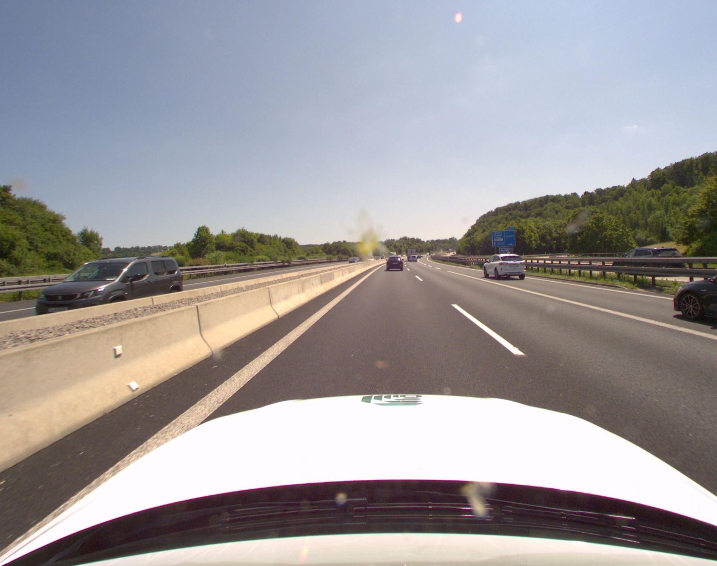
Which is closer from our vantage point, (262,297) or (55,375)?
(55,375)

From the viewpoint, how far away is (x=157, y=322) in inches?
206

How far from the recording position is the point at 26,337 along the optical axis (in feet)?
18.0

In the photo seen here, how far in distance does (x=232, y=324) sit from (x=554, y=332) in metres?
6.21

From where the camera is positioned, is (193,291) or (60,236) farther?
(60,236)

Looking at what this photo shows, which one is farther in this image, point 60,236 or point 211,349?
point 60,236

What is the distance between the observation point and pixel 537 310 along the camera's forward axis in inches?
391

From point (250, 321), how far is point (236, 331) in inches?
31.8

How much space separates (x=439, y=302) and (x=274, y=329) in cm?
609

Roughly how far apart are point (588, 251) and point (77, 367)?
6861cm

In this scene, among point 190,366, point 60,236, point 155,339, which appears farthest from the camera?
point 60,236

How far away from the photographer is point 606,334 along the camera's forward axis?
6.78 meters

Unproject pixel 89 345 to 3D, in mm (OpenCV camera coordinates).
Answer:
(-2738, 611, 4109)

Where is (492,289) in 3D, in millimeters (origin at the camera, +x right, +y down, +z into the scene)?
(6115, 272, 16534)

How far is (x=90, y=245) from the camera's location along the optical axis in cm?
5896

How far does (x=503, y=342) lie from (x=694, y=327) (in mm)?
4468

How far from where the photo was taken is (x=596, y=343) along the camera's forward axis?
6.17 m

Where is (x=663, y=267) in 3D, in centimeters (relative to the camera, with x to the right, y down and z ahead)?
(1384, -69, 1587)

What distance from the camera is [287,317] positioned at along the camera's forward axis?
9.89 m

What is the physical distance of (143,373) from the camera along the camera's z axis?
476 cm

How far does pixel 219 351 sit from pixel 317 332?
1996 mm

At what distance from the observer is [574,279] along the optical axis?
21.6 meters

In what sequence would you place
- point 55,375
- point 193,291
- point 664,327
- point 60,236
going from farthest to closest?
point 60,236 → point 193,291 → point 664,327 → point 55,375
